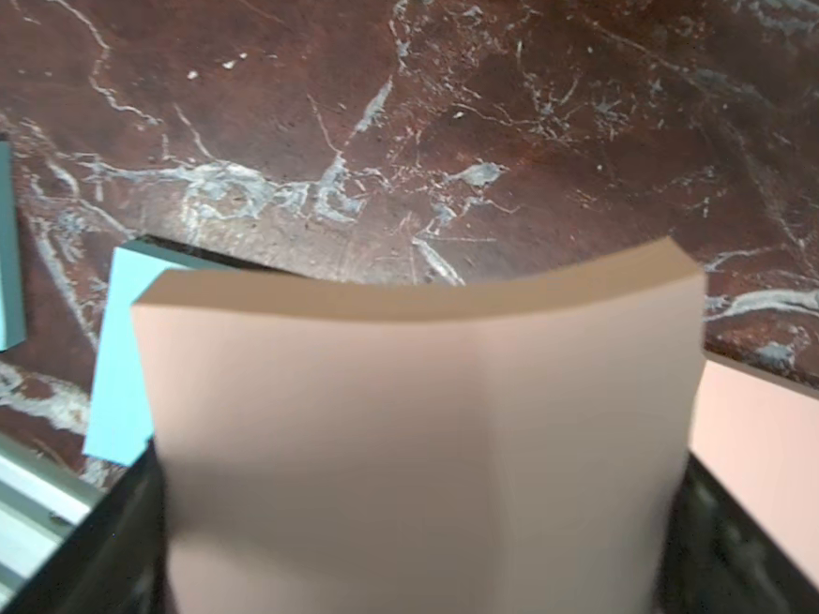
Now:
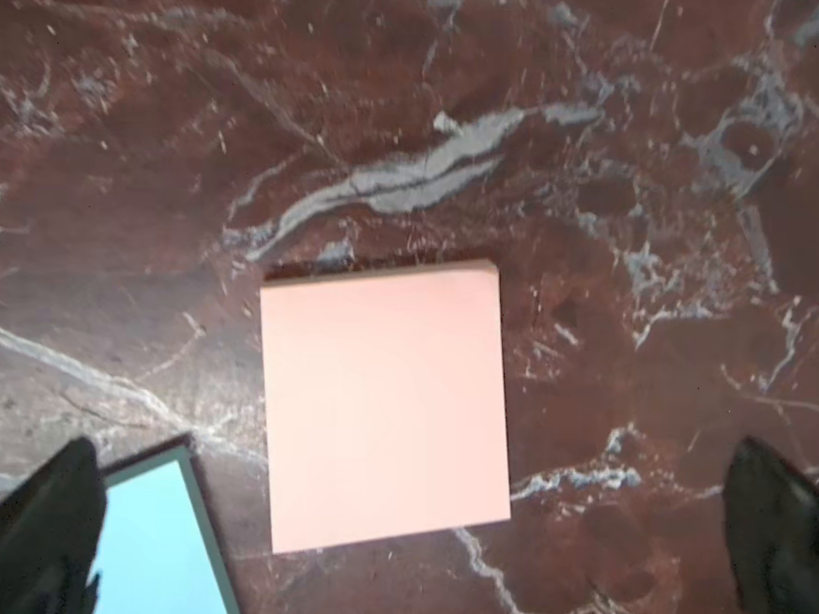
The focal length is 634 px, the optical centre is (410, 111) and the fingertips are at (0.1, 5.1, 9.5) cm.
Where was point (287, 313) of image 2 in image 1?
[723, 392]
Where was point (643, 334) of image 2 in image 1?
out of view
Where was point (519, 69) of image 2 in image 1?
out of view
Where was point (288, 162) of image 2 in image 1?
[761, 251]
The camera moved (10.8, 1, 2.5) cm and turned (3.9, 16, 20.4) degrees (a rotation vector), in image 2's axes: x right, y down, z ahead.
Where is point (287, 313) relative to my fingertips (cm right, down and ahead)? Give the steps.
Match in image 1: (723, 392)
Lens distortion: small
Without the rotation = (723, 392) rotated by (-3.9, -16, -20.4) degrees = (609, 323)
Parallax in x = 609 - 287 = 322 px
Pixels from centre = 609 - 410 = 199 px
Depth = (focal length × move right - pixels from centre × move ahead) / parallax = (634 × 10.8 - 199 × 2.5) / 322 = (6847.2 - 497.5) / 322 = 6349.7 / 322 = 19.7 cm
Right of the camera ≈ -3.8 cm
Down from the camera ≈ 5.9 cm
From the fingertips = (right, down, depth) - fingertips = (-3.8, 5.9, 19.7) - (0.1, 5.1, 9.5) = (-3.9, 0.8, 10.2) cm
Between the fingers? no
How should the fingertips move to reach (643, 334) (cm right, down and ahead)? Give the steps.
Match in image 1: out of view, so can't triangulate
Depth ≈ 22.5 cm
Right of the camera ≈ 8.3 cm
Down from the camera ≈ 7.4 cm
From the fingertips = (right, down, depth) - fingertips = (8.3, 7.4, 22.5) - (0.1, 5.1, 9.5) = (8.2, 2.3, 13.0) cm
Between the fingers? no
